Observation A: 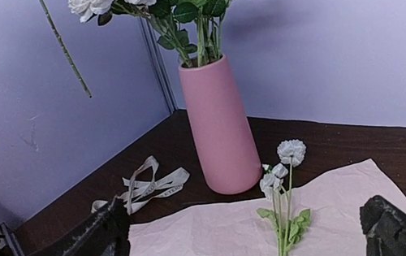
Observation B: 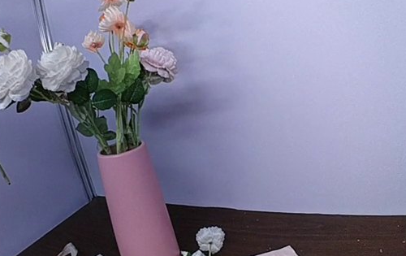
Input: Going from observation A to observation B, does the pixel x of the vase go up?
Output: no
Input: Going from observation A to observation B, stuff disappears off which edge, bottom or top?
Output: bottom
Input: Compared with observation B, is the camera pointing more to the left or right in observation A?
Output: left
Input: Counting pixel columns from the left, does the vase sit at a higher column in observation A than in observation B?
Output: yes
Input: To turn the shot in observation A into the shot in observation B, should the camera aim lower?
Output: no
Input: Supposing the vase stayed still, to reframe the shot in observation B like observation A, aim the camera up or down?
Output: down
